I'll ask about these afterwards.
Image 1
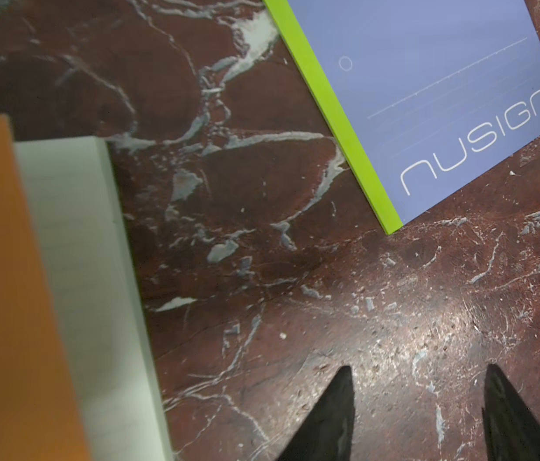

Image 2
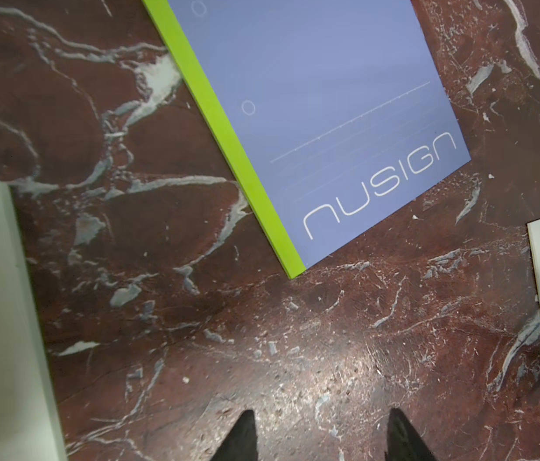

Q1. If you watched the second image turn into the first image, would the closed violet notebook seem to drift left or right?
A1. right

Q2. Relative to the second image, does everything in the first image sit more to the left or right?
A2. right

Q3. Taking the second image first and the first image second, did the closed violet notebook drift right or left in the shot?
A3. right

